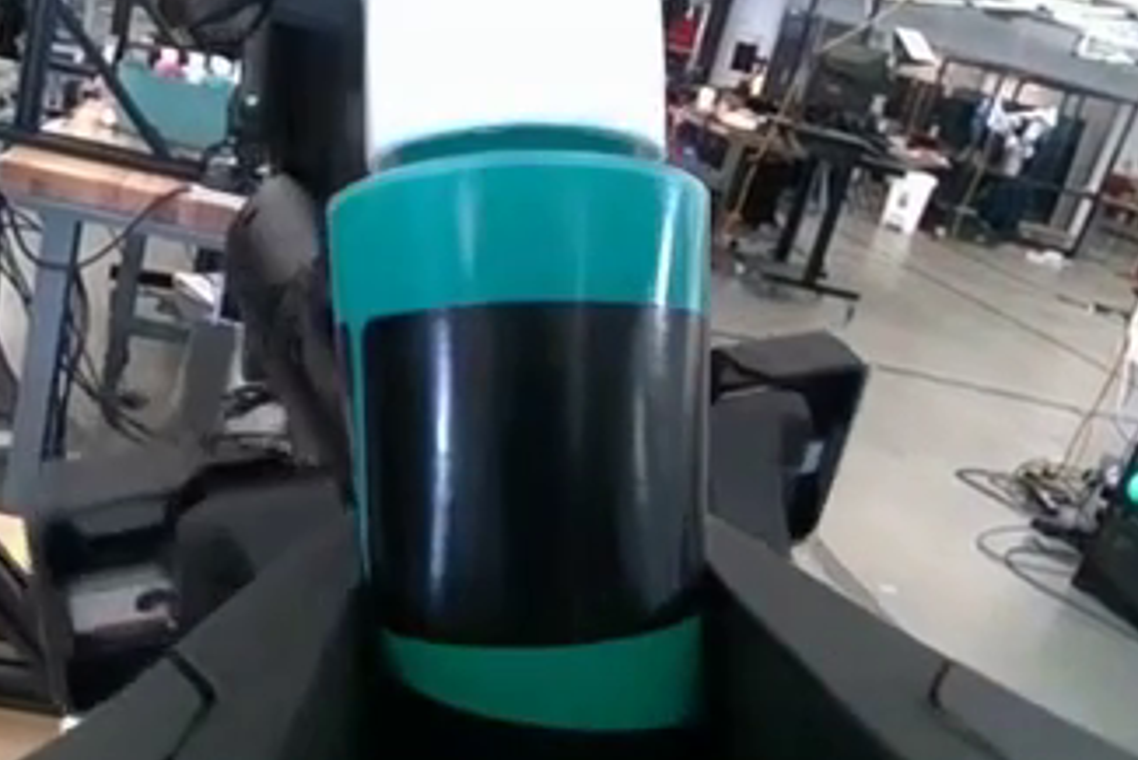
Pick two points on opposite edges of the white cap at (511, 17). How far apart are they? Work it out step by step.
Actual span ≈ 2.5 cm
Edges: (362, 17), (660, 17)
Span in pixels = 660 − 362 = 298 px
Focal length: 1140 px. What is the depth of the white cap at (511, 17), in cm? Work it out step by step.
Distance = focal length × actual span ÷ span in pixels = 1140 × 2.5 ÷ 298 = 9.6 cm
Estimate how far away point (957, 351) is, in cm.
528.1
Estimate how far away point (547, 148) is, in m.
0.089
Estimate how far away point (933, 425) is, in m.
4.580
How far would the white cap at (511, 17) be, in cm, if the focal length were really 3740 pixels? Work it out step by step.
Distance = focal length × actual span ÷ span in pixels = 3740 × 2.5 ÷ 298 = 31.4 cm
